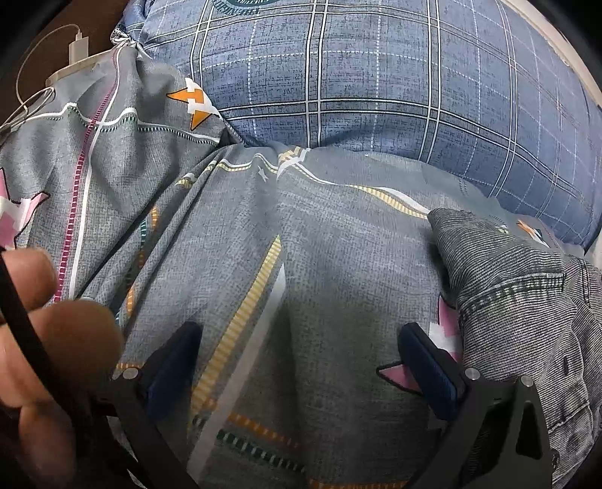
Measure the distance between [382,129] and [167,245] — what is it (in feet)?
0.90

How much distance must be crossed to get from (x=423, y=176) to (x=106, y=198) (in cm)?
31.1

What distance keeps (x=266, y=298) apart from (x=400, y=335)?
0.07 m

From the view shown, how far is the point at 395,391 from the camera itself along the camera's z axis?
90mm

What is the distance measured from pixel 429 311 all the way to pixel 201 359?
0.12 metres

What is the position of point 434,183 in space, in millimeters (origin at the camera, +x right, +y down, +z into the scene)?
(158, -86, 226)

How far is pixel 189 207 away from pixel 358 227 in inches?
5.36

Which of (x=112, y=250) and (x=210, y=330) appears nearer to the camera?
(x=210, y=330)

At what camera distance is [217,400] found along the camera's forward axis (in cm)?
7.7

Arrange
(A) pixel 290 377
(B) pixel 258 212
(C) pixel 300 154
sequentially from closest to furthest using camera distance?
1. (A) pixel 290 377
2. (B) pixel 258 212
3. (C) pixel 300 154

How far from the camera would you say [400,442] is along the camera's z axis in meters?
0.07

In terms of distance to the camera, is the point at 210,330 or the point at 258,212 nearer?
the point at 210,330

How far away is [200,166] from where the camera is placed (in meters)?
0.21

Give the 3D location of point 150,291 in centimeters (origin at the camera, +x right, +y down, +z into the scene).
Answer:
(-9.2, 2.1, 12.0)

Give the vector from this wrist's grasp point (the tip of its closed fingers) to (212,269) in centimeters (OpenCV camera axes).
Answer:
(-5.3, -2.7, 0.3)

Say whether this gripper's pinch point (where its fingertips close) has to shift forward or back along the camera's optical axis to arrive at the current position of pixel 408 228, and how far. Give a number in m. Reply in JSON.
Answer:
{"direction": "forward", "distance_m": 0.034}

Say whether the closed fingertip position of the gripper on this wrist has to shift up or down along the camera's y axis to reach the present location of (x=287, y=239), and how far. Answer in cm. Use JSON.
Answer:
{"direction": "up", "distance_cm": 4.5}

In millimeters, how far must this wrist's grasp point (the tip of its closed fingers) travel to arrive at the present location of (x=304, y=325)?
35

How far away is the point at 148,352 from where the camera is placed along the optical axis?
9.5 centimetres

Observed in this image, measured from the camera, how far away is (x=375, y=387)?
93 millimetres

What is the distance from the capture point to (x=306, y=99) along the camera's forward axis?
23.6cm

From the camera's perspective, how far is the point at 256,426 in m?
0.07

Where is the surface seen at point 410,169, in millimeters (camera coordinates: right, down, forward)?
(133, -106, 240)

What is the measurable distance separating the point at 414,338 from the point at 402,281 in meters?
0.05

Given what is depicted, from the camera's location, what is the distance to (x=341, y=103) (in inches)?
9.18

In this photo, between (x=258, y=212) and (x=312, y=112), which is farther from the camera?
(x=312, y=112)

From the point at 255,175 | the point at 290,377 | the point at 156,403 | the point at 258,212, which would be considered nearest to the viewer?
the point at 156,403
